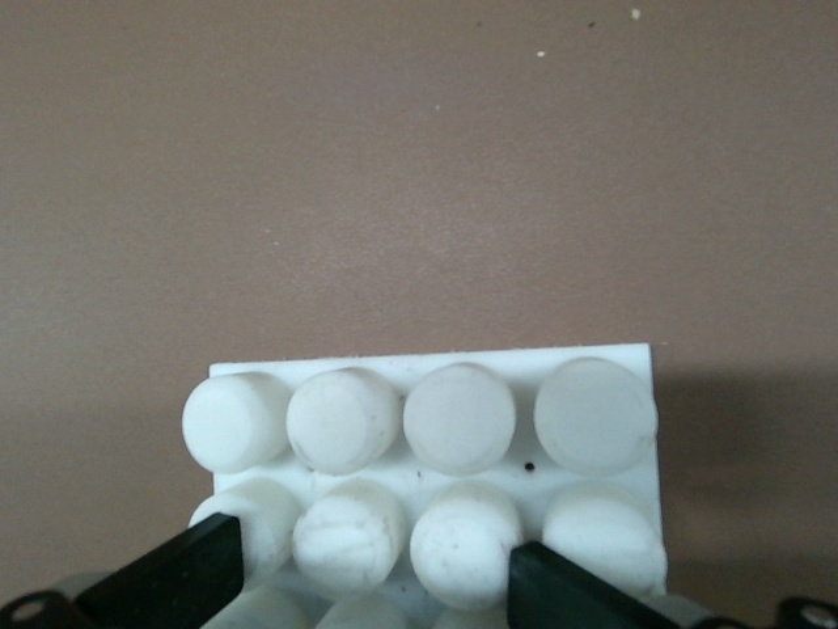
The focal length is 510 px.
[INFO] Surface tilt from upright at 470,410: 85°
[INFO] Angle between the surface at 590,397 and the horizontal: 4°
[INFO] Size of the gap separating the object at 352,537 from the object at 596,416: 4 centimeters
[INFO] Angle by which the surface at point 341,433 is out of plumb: 87°
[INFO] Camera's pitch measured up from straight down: 15°
